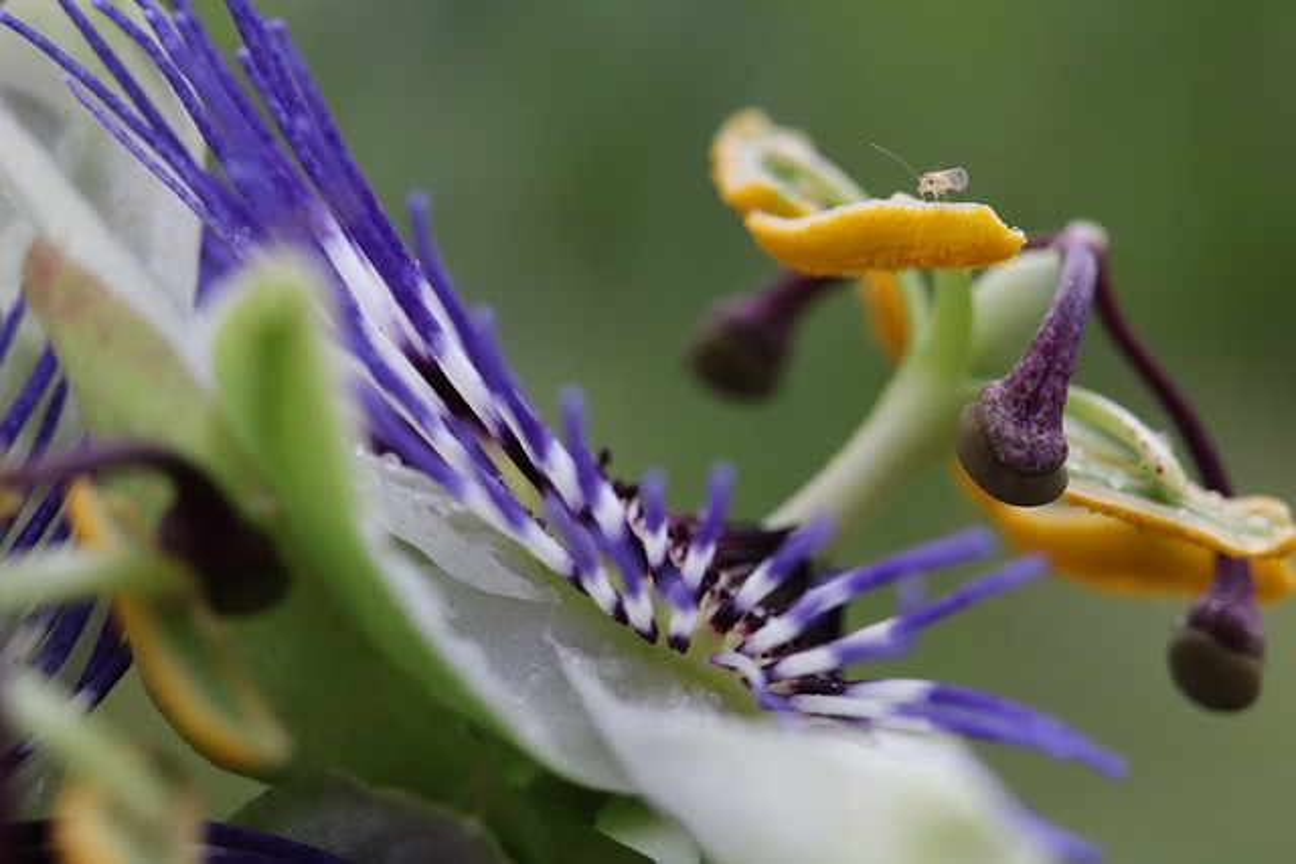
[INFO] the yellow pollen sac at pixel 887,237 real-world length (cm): 1.1
